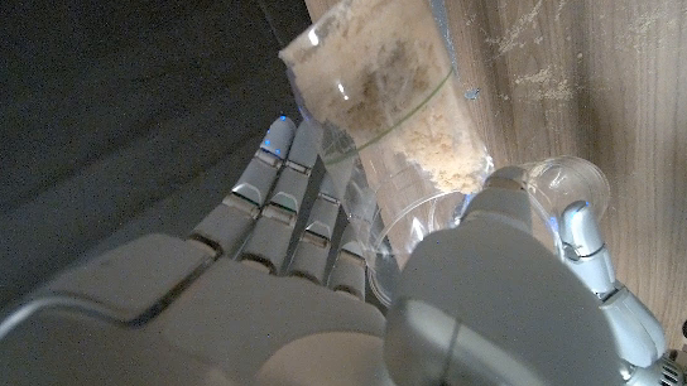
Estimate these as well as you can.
Compare the depth of point (500,75) and the point at (388,91). Which is farther? Answer: It's point (500,75).
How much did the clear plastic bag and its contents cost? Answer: The photo can't tell me what the bag or its contents cost.
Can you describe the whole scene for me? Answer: Grey mechanical hands fill the lower part of the view, close to a tilted clear bag holding a beige, crumbly substance. Clear, round plastic containers sit beneath and beside the bag on a wood-grain surface with some pale crumbs scattered on it. The area to the left is dark.
If I drew a straight line from point (29,175) to the point at (388,91), how long would it be, in centimetres? A rough figure will do. Answer: Straight line: 49 centimeters.
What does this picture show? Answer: Grey robot hands are at work with a clear plastic bag of pale, crumbly material above clear plastic containers on a wood-grain surface.
Need to know the nearer one: point (609,177) or point (447,39). Answer: Point (609,177), I think.
